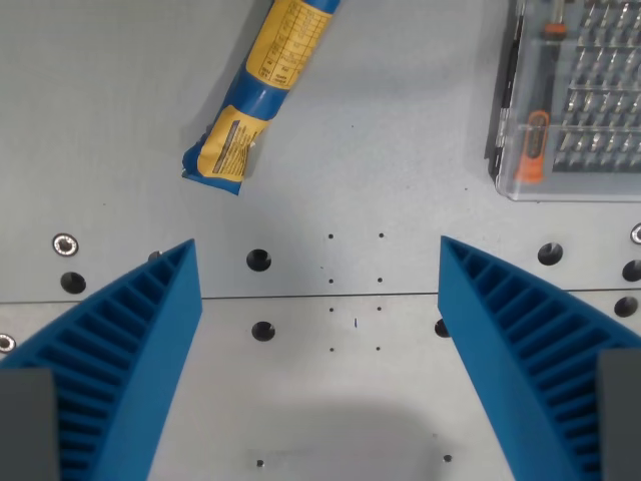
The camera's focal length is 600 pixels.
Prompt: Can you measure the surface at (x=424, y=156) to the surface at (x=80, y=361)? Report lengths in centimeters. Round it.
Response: I get 34cm.

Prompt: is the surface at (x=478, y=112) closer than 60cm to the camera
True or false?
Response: true

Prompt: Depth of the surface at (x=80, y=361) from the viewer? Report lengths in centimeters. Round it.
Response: 10cm, roughly.

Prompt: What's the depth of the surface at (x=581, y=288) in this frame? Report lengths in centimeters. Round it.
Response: The depth is 46cm.

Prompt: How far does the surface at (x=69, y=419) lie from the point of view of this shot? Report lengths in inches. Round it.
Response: I'd say 4in.

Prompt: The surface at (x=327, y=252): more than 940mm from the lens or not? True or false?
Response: false

